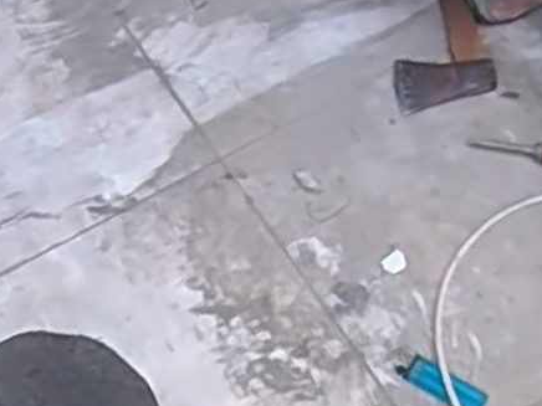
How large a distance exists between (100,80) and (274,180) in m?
0.210

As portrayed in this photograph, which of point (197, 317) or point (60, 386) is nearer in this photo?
point (60, 386)

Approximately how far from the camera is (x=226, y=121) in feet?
3.003

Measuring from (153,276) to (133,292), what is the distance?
0.022 metres

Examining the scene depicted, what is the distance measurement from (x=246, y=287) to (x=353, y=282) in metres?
0.094

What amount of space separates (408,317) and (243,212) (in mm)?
178

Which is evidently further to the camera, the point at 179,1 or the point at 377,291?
the point at 179,1

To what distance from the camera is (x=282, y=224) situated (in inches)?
33.84

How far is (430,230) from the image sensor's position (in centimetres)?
85.2

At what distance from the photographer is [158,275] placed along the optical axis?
0.838 meters

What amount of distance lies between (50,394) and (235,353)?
40.4 centimetres

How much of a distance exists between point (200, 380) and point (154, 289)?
9.2cm

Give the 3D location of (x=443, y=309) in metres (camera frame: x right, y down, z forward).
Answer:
(0.149, 0.092, 0.812)

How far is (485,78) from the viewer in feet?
3.017

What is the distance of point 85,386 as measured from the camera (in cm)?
41.3

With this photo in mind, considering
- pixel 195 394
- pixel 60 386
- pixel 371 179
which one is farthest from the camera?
pixel 371 179

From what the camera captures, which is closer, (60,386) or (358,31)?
(60,386)

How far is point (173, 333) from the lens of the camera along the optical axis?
81.4 centimetres

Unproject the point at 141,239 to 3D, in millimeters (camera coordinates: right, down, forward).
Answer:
(-116, 32, 858)

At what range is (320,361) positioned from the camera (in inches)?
31.45

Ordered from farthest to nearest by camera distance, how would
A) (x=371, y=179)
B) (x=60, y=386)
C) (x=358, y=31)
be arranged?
1. (x=358, y=31)
2. (x=371, y=179)
3. (x=60, y=386)

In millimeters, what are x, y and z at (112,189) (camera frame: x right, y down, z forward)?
(-146, -13, 885)

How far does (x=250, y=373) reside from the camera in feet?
2.608
